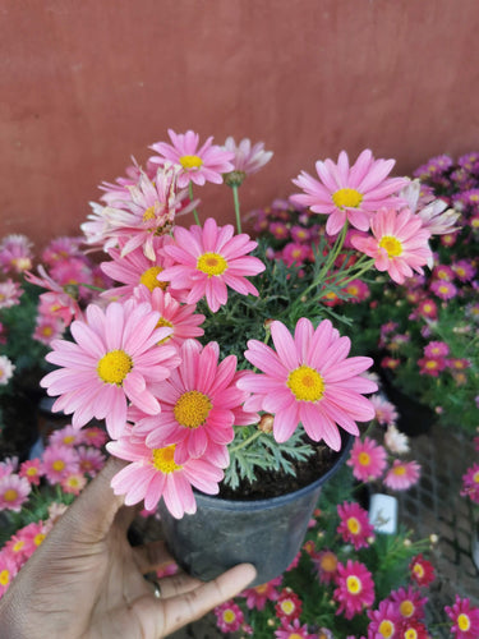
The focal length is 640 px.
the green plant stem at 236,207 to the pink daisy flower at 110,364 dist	124 millimeters
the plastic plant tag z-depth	629 millimeters
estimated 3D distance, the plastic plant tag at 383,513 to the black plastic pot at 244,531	249 millimeters
